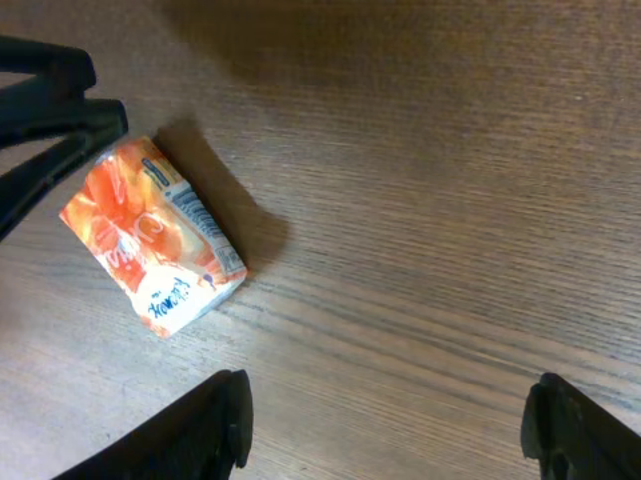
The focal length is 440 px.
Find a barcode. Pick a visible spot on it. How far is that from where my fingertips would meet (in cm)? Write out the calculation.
Where the fingertips would meet: at (379, 397), depth ≈ 9.5 cm
Barcode: at (184, 199), depth ≈ 18.1 cm
Forward = object depth - fingertip depth = 18.1 - 9.5 = 8.6 cm
Right of the fingertips ≈ -8.2 cm
Down from the fingertips ≈ -5.1 cm
Total distance = sqrt(forward^2 + right^2 + down^2) = sqrt(8.6^2 + (-8.2)^2 + (-5.1)^2) = 12.9 cm
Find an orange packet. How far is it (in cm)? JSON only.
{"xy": [136, 215], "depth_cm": 17.7}
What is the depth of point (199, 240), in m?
0.177
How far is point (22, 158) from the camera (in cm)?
23.2
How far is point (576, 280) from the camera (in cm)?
14.3
